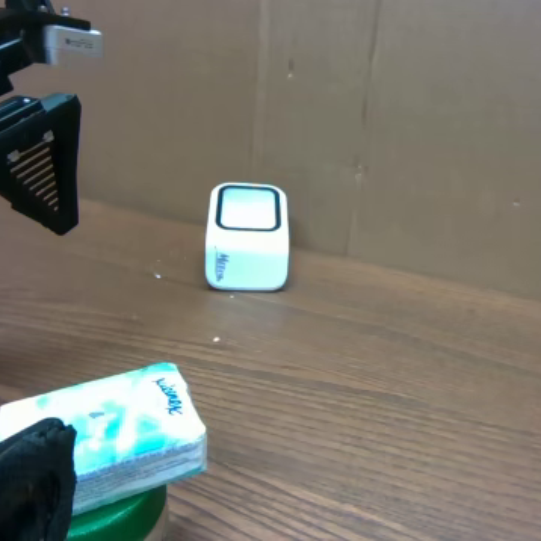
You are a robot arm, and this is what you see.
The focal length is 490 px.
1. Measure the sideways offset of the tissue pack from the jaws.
Left by 9.3 cm
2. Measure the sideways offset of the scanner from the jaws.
Left by 9.3 cm
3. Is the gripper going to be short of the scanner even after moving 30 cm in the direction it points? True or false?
True
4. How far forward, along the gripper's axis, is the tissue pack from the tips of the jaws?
Approx. 7.9 cm
